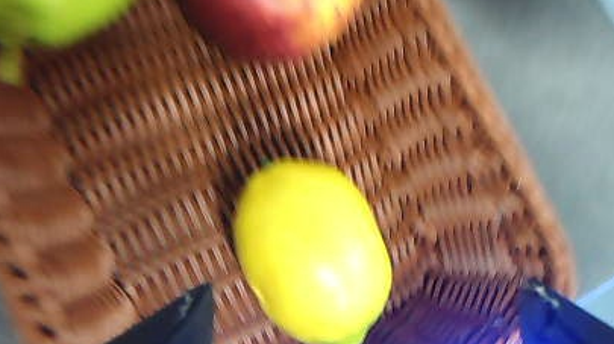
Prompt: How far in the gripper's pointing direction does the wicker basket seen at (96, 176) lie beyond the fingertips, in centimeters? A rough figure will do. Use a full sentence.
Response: The fingertips would come level with the wicker basket seen at (96, 176) after a forward move of 15 cm.

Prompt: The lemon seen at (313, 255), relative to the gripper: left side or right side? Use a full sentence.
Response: Horizontally, the lemon seen at (313, 255) is offset from the gripper to the left.

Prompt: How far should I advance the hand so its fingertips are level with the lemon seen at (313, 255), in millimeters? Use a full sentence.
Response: The lemon seen at (313, 255) lies ahead of the gripper tips, along the gripper axis, by 115 mm.

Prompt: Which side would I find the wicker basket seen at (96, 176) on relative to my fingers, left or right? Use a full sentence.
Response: To bring the tool in line with the wicker basket seen at (96, 176), nudge it left.

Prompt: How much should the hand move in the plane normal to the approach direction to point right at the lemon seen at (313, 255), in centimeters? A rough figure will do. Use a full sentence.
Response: It's 2 cm to the left and 5 cm down in the gripper's frame.

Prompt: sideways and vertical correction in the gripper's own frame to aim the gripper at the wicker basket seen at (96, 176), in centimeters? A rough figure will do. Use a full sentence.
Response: The gripper should go 11 cm to the left and 3 cm down.

